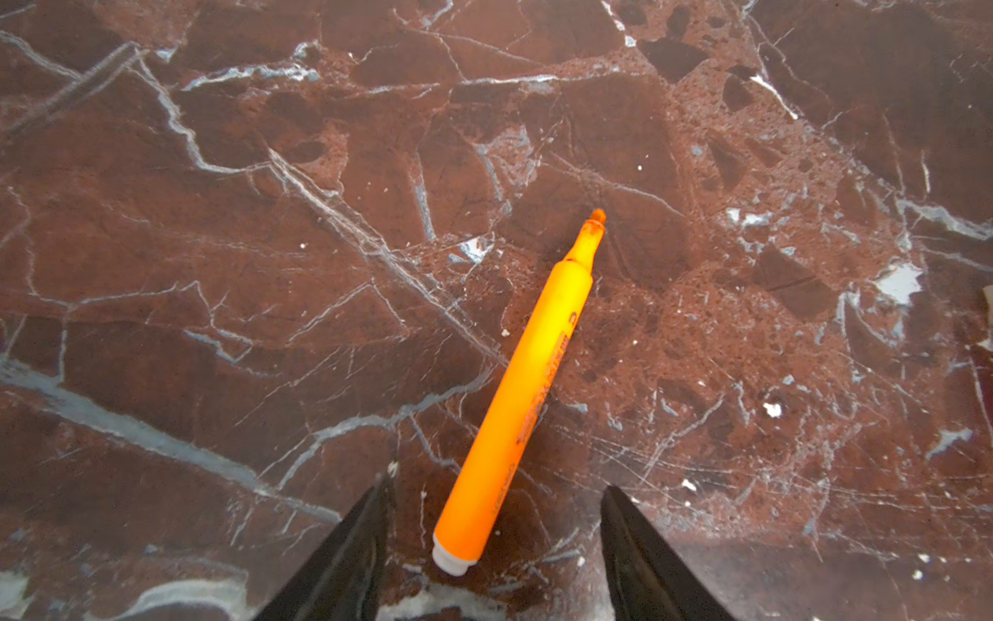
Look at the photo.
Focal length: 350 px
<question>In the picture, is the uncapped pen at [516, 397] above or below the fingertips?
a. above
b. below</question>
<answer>a. above</answer>
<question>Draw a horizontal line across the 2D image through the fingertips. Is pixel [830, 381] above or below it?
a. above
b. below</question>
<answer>a. above</answer>
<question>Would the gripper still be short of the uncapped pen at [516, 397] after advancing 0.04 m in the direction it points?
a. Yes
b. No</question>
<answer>b. No</answer>
